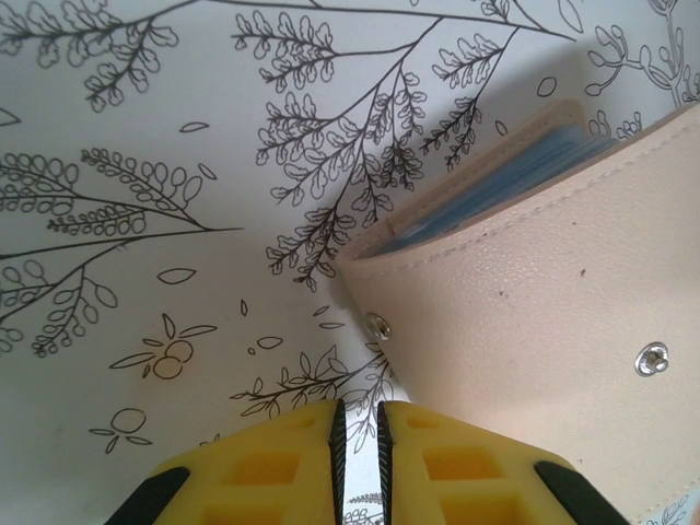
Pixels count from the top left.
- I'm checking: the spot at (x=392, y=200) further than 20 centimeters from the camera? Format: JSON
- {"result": false}
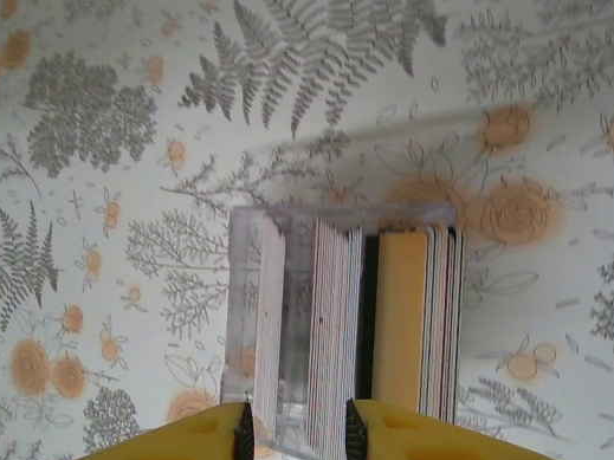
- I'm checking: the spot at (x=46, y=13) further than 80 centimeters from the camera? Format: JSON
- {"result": false}
